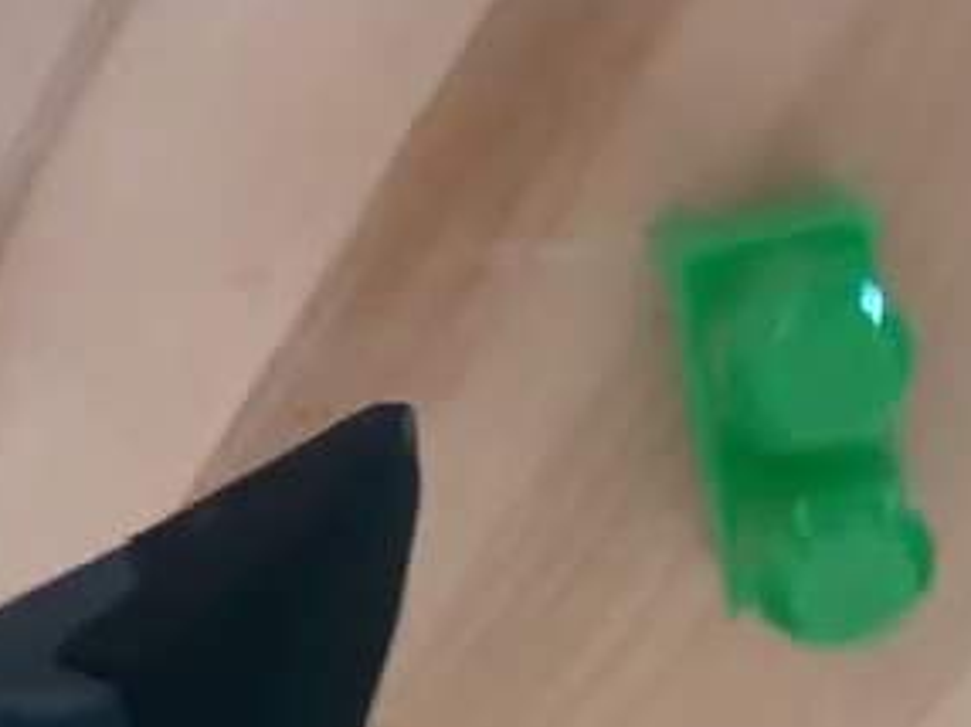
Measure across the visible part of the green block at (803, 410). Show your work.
Actual size ≈ 7.0 cm
Edges: (767, 202), (845, 644)
Size in pixels = sqrt((845 - 767)^2 + (644 - 202)^2) = 449 px
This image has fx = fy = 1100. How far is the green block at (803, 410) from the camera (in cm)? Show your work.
Distance from the camera = focal length * actual size / size in pixels = 1100 * 7.0 / 449 = 17.1 cm
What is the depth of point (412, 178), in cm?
17.4
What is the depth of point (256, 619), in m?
0.072
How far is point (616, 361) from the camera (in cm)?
18.9
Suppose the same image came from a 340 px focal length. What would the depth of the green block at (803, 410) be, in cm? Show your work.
Distance from the camera = focal length * actual size / size in pixels = 340 * 7.0 / 449 = 5.3 cm
